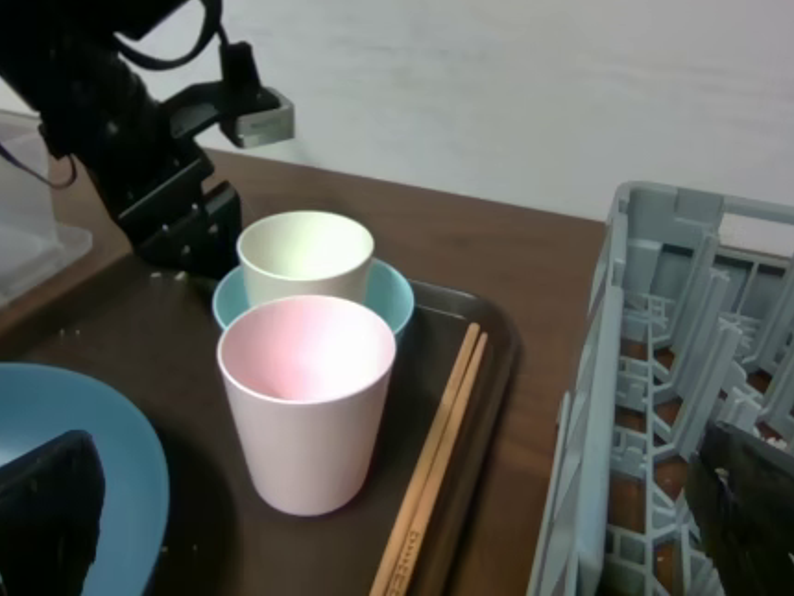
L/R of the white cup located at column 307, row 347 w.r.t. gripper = left
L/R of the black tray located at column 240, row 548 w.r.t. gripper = left
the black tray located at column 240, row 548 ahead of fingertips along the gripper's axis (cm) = 11.6
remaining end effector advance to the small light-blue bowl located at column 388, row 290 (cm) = 26.5
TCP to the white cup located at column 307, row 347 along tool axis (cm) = 17.7
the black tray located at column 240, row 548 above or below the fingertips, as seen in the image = below
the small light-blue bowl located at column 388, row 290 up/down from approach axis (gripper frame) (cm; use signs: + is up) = -10.3
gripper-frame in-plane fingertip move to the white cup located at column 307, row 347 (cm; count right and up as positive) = [-3.9, -8.9]
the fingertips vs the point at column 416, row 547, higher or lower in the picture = higher
